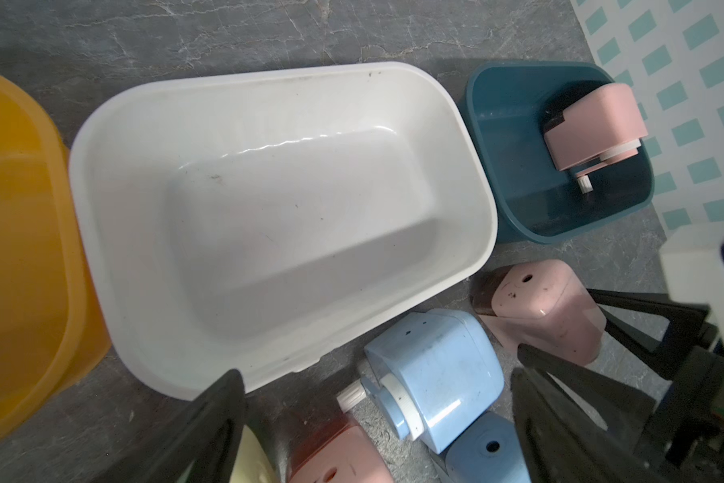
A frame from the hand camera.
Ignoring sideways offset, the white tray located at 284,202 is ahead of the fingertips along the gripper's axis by 145 mm.
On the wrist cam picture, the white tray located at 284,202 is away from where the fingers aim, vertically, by 11 mm up.
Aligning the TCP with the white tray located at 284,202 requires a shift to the left.
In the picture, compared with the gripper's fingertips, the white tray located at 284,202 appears higher.
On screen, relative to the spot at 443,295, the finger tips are lower.
